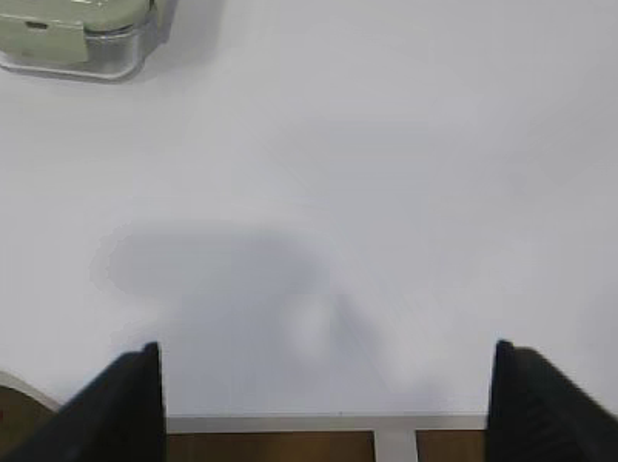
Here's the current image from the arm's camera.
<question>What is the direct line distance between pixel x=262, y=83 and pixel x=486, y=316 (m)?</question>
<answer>0.188 meters</answer>
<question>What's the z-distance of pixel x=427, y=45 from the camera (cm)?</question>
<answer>47.3 centimeters</answer>
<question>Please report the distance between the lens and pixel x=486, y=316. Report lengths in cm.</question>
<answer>35.9 centimeters</answer>
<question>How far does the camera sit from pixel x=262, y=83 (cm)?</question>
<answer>44.1 centimeters</answer>
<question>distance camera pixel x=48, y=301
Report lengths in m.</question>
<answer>0.346 meters</answer>
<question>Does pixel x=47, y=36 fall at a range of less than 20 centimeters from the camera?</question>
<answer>nope</answer>
